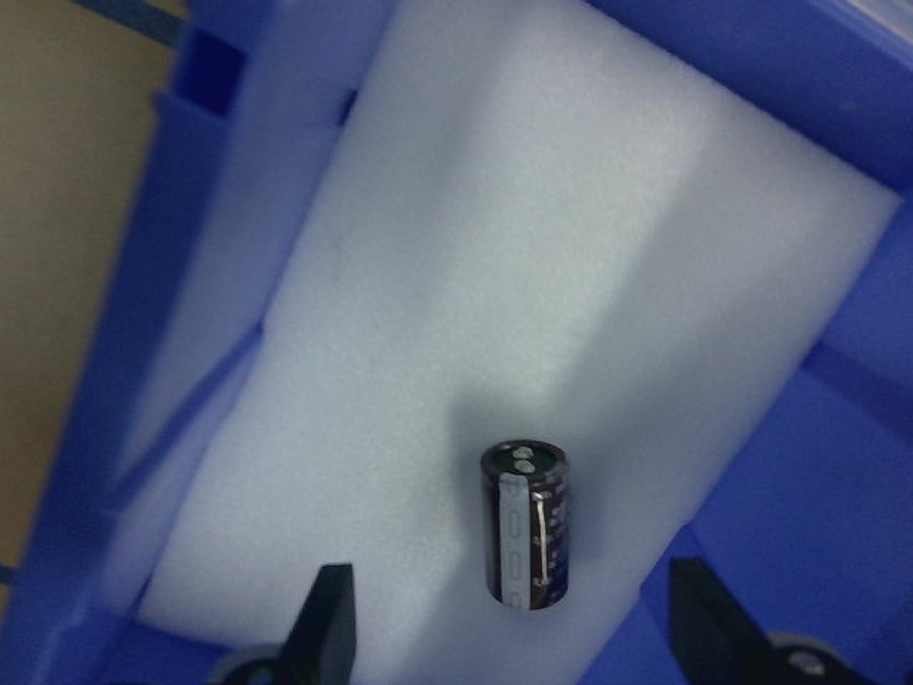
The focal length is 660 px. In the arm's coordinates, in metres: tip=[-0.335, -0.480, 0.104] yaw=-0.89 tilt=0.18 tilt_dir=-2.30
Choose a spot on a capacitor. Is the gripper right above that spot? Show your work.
Capacitor: pixel (524, 471)
Spot straight below the gripper: (484, 434)
Offset right in the picture ≈ 0.013 m
Offset up in the picture ≈ -0.005 m
Picture right, in the arm's axes = (cos(yaw), sin(yaw)) = (cos(-0.89), sin(-0.89)) = (0.629, -0.777)
Picture up, in the arm's axes = (-sin(yaw), cos(yaw)) = (0.777, 0.629)
Move = offset right × picture right + offset up × picture up = 0.013 × (0.629, -0.777) + (-0.005) × (0.777, 0.629) = (0.004, -0.013) m
New position = tip + move = (-0.335, -0.480) + (0.004, -0.013) = (-0.331, -0.493) m
Distance to move = √(0.004² + (-0.013)²) = 0.014 m
Lined up (within 0.02 m)? 0.014 < 0.02, so yes
